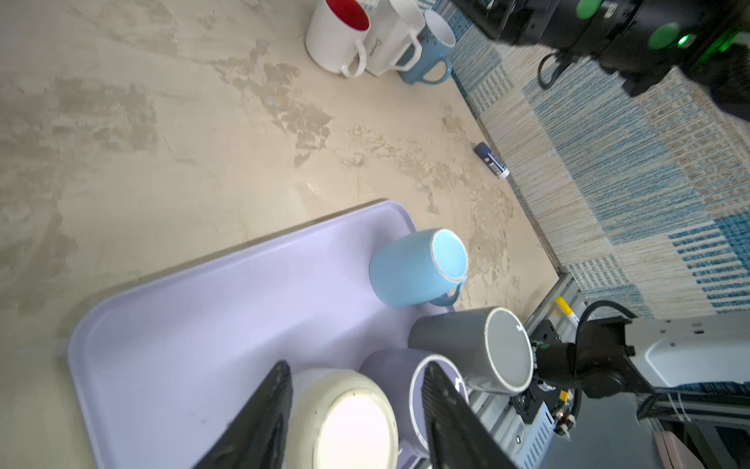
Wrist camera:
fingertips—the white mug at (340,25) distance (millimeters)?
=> 439 mm.
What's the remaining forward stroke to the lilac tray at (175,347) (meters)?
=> 0.099 m.
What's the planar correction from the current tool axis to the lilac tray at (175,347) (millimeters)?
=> Left 156 mm and down 101 mm.
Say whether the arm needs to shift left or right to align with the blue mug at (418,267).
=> Right.
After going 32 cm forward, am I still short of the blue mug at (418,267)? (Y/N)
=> N.
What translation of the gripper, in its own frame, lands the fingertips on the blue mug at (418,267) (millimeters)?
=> Right 66 mm, down 79 mm and forward 175 mm.
